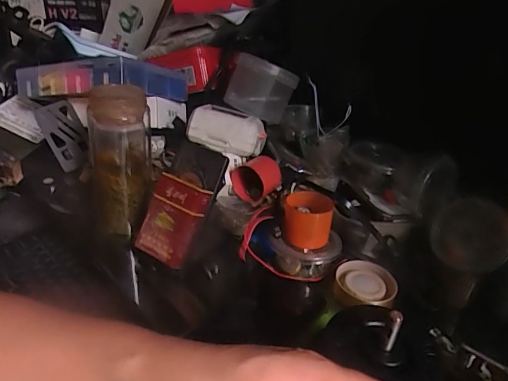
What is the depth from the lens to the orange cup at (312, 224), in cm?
46.8
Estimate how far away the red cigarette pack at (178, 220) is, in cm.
44.1
